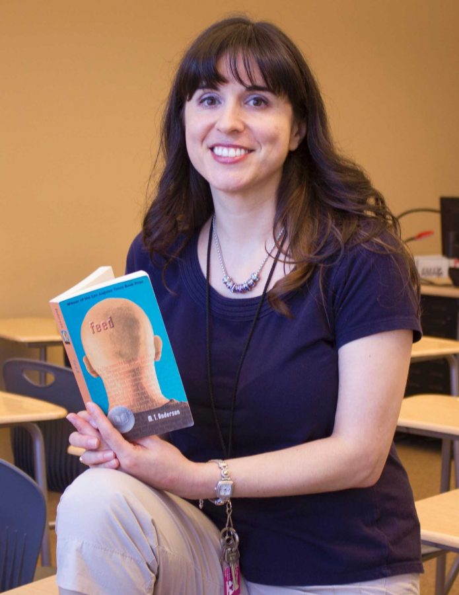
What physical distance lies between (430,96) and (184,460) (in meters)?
5.60

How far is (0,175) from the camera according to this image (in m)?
4.23

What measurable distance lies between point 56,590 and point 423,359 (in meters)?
2.23

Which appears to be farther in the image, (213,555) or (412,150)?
(412,150)

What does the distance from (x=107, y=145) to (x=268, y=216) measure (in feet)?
10.1

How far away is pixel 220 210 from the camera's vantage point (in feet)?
5.56

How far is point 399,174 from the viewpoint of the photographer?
6234 millimetres

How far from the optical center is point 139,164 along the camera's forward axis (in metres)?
4.72

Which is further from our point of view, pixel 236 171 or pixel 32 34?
pixel 32 34

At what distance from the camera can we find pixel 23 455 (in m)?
2.91

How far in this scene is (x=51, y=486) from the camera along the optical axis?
2979mm

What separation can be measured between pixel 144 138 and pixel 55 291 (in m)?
0.98

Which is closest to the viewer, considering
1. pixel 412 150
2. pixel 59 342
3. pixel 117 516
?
pixel 117 516

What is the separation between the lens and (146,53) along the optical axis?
4.68 meters

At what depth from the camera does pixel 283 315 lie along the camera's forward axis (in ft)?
5.07

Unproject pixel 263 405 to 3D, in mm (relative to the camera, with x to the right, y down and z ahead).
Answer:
(59, 190, 1508)

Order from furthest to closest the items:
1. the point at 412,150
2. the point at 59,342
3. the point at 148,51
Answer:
the point at 412,150, the point at 148,51, the point at 59,342

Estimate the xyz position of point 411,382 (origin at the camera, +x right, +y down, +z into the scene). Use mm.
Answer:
(1106, 517, 5227)

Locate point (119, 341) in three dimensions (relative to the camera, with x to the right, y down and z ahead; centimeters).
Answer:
(-17, 7, 133)

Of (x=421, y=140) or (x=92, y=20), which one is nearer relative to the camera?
(x=92, y=20)

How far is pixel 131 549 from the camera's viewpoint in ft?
4.20

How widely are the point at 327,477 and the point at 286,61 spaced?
2.44 feet

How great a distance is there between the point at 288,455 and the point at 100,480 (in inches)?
12.7
